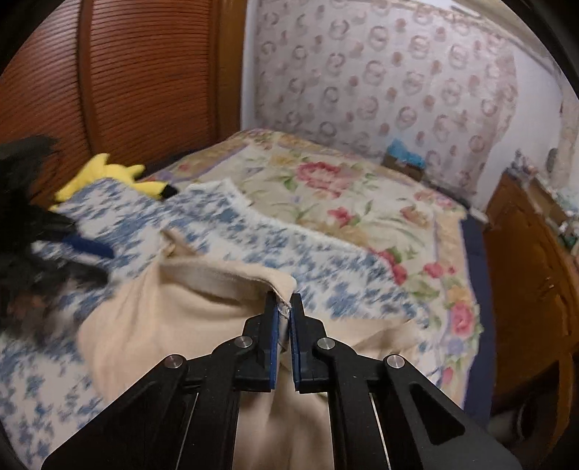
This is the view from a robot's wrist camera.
In camera coordinates, the surface at 454,213 has a depth of 93.1 cm.
The range from the camera to the surface at 462,194 is 148.0 cm.
The camera sees the surface at 157,316 at a depth of 14.4 cm.
From the camera's viewpoint, the farther of the surface at 298,379 and the surface at 393,105 is the surface at 393,105.
Of the surface at 454,161 and the surface at 91,269, the one with the larger depth is the surface at 454,161.
